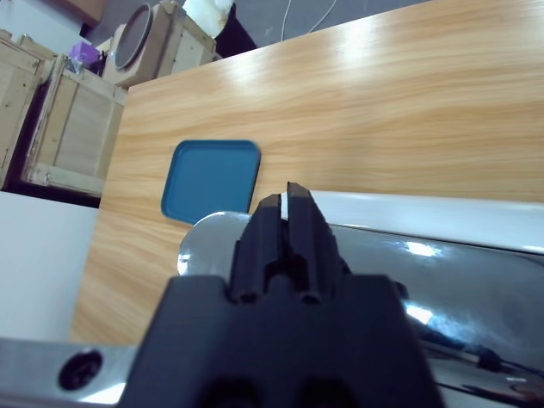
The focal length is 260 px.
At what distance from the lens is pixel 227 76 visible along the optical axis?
51.5 centimetres

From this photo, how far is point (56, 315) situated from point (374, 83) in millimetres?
939

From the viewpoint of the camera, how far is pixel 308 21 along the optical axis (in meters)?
1.40

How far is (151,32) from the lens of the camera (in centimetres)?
113.2

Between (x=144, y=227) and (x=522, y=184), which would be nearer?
(x=522, y=184)

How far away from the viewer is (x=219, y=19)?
139.1 centimetres

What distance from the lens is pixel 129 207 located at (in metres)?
0.62

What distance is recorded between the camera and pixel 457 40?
0.989 feet

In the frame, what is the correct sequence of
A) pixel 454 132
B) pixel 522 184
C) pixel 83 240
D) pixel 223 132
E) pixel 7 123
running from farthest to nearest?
1. pixel 7 123
2. pixel 83 240
3. pixel 223 132
4. pixel 454 132
5. pixel 522 184

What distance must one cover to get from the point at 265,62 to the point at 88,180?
1.10 m

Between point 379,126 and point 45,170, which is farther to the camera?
point 45,170

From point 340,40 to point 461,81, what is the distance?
18.5cm

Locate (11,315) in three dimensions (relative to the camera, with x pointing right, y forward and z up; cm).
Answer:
(-65.8, 62.5, -28.1)

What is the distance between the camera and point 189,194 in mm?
509

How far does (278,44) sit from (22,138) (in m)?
1.18

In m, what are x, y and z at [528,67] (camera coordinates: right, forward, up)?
(0.270, 0.256, 0.144)

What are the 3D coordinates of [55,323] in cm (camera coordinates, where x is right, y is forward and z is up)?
(-60.0, 69.7, -33.0)

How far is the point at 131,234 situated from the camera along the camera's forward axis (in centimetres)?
59.8

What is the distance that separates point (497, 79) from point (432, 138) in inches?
3.43

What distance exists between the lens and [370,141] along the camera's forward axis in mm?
336

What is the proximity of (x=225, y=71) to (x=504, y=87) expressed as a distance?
449 mm

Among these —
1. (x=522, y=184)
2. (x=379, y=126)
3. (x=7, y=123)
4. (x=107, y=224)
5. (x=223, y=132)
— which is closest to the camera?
(x=522, y=184)

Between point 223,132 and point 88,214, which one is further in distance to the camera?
point 88,214
